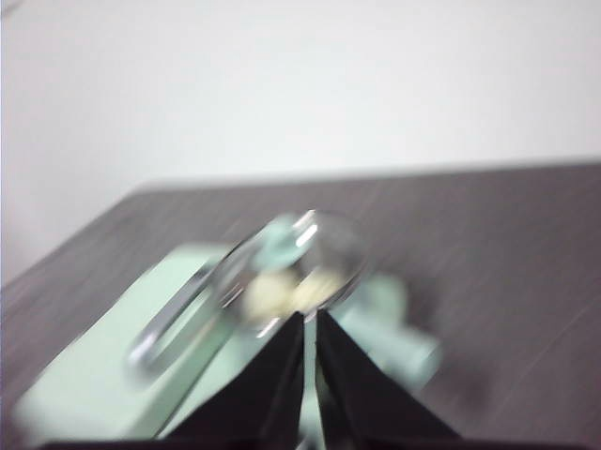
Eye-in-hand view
(1) For the point at [324, 282] and the point at [269, 122], which is farther from the camera?
1) the point at [269, 122] 2) the point at [324, 282]
Solution: 1
(2) What's the spatial distance between the point at [251, 67] and the point at [584, 107]?
1) 0.583 m 2) 0.993 m
Solution: 1
(3) Tell which is farther away: the point at [467, 151] or the point at [584, 107].
1) the point at [584, 107] 2) the point at [467, 151]
Solution: 2
(4) Is the point at [251, 67] nearer to the camera than the point at [320, 351], or the other way round?
1) the point at [251, 67] 2) the point at [320, 351]
Solution: 2
